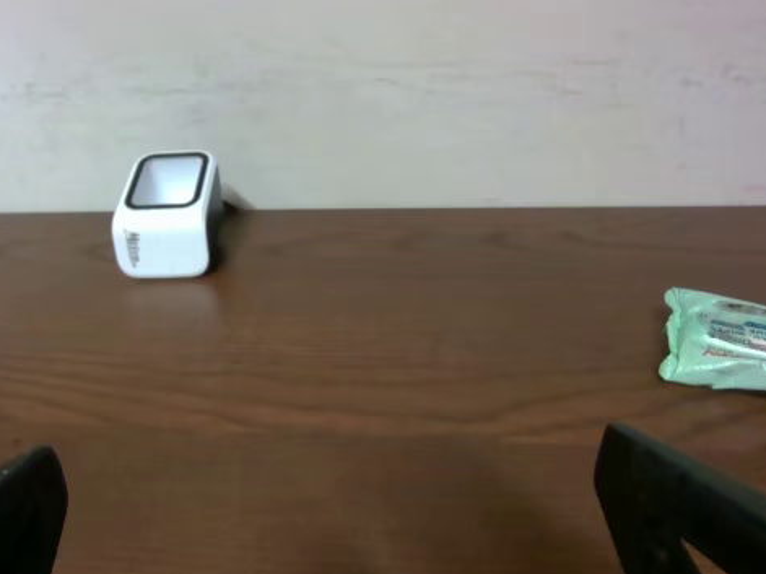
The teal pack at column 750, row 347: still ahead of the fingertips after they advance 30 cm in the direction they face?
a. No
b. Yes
a
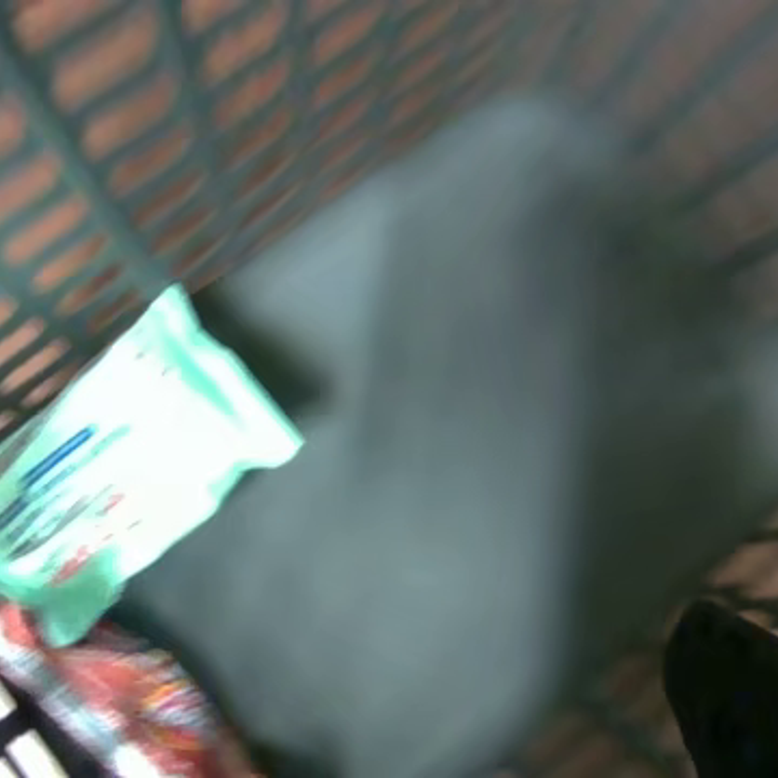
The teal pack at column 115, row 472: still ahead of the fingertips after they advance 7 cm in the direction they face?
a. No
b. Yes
b
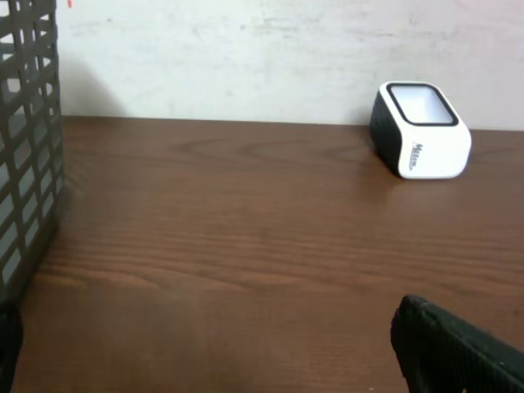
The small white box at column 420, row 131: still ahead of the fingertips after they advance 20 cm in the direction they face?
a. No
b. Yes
b
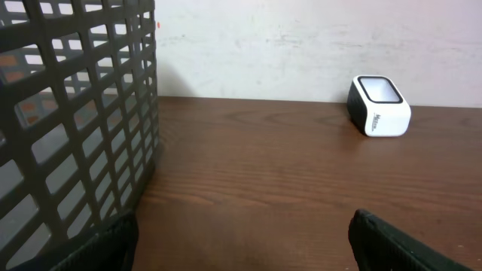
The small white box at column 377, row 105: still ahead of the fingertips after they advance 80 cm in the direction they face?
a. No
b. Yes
a
